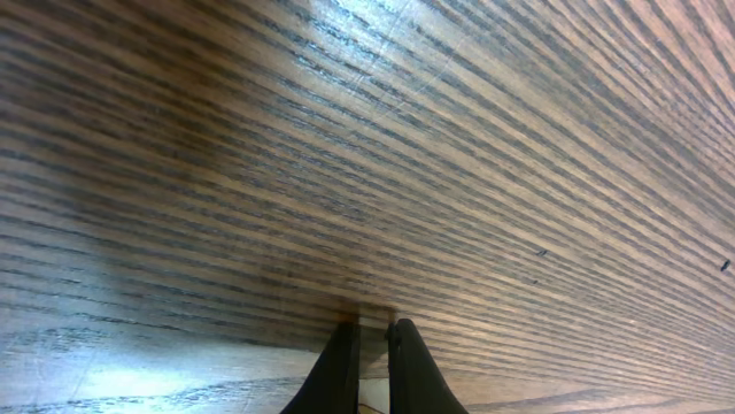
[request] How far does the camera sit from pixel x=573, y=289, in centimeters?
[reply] Close to 11.9 centimeters.
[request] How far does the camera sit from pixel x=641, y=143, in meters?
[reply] The camera is 0.100 meters from pixel x=641, y=143.
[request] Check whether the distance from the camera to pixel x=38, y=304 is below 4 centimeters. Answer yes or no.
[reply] No
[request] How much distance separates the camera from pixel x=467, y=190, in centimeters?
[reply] About 8.8 centimeters.
